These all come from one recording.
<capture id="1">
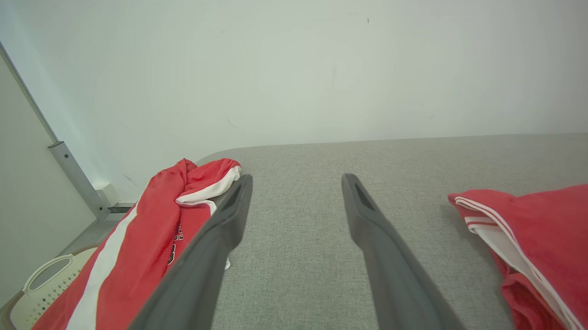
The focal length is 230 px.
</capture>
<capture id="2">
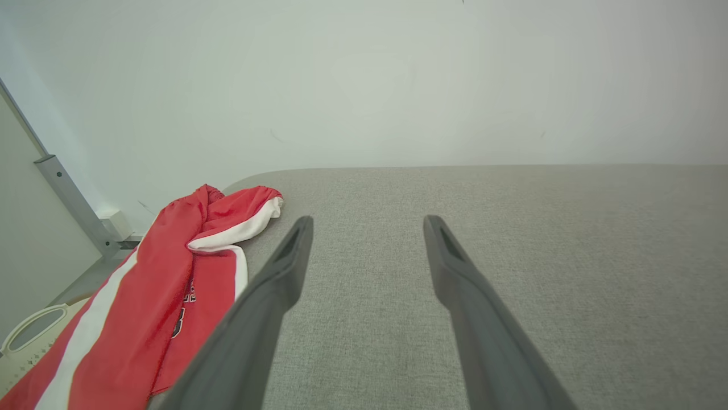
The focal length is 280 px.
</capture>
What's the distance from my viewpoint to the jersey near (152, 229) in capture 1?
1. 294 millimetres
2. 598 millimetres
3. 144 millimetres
1
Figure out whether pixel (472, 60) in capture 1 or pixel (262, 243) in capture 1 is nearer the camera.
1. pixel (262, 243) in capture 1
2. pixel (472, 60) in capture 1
1
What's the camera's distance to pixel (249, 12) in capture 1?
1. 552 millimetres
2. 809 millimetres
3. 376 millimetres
1
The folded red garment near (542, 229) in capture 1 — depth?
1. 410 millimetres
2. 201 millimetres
2
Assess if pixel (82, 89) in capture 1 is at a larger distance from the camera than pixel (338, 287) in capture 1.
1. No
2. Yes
2
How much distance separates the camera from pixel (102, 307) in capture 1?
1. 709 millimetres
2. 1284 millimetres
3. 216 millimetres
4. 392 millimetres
3
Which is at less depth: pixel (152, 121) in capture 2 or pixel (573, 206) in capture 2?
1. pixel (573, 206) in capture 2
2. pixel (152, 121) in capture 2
1
